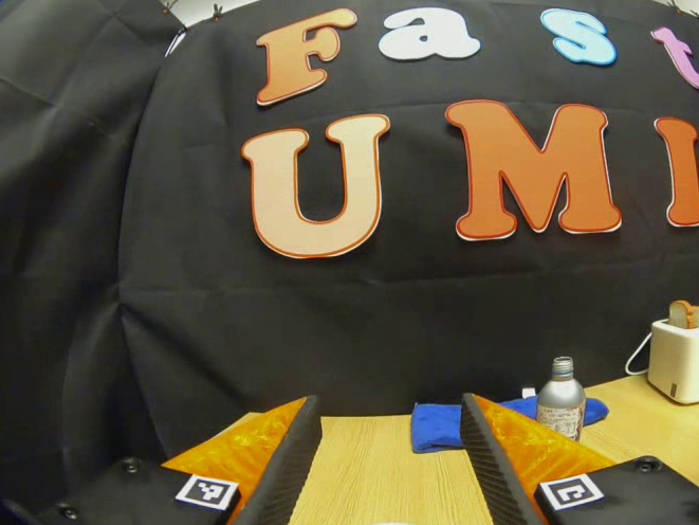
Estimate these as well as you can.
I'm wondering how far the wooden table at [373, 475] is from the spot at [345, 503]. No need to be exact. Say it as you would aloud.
eighty-four millimetres
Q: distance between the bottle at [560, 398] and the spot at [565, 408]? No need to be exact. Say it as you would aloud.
sixteen millimetres
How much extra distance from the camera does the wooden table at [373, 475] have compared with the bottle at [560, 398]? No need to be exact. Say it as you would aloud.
one hundred five millimetres
